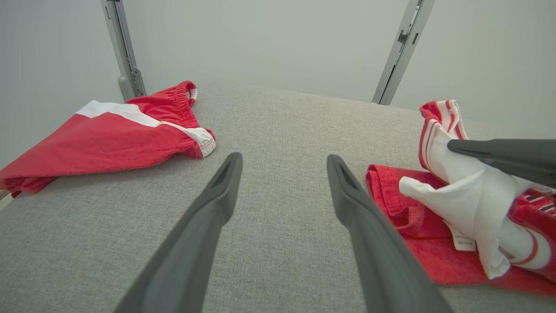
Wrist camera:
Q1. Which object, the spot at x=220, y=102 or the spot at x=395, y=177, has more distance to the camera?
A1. Of the spot at x=220, y=102 and the spot at x=395, y=177, the one farther from the camera is the spot at x=220, y=102.

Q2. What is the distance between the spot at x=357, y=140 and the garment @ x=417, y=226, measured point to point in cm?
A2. As the crow flies, the spot at x=357, y=140 to the garment @ x=417, y=226 is 15.5 cm.

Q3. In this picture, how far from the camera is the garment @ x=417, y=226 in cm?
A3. The camera is separated from the garment @ x=417, y=226 by 19.8 cm.

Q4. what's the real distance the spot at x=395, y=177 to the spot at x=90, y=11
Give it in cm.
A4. The 3D distance between the spot at x=395, y=177 and the spot at x=90, y=11 comes to 85.5 cm.

